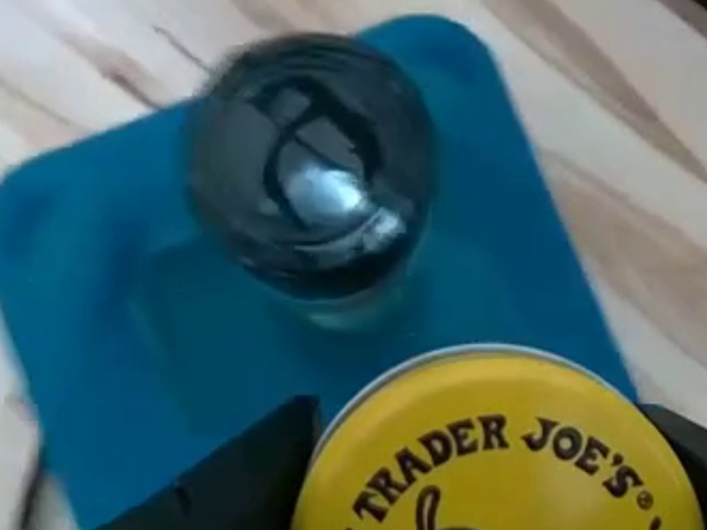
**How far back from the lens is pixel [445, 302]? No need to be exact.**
220 millimeters

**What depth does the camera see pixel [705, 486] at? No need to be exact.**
75 millimeters

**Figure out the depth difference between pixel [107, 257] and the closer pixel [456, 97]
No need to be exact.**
43 millimeters

